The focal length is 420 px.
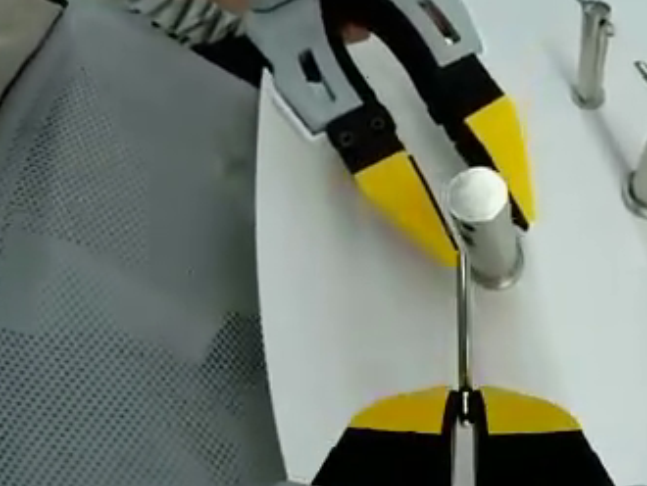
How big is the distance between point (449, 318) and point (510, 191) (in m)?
0.064

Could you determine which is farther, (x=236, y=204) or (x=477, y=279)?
(x=236, y=204)

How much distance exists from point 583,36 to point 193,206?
0.246m

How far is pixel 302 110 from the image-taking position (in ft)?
0.482

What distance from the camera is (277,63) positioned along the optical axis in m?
0.149

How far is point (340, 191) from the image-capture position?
224 mm

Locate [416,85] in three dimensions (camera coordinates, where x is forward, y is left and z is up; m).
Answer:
(0.156, -0.035, 0.064)

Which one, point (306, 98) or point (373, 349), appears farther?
point (373, 349)

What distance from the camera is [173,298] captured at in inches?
9.72

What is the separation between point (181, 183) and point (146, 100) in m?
0.060

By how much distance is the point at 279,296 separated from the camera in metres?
0.215

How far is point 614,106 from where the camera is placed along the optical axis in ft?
0.553

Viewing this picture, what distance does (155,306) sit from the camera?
9.34 inches

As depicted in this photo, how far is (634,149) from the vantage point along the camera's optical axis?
155mm

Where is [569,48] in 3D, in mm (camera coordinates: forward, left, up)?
(195, -140, 118)

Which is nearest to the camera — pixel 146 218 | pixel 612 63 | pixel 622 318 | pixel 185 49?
pixel 622 318

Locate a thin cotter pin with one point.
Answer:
[465,324]

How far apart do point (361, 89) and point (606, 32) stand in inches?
4.32
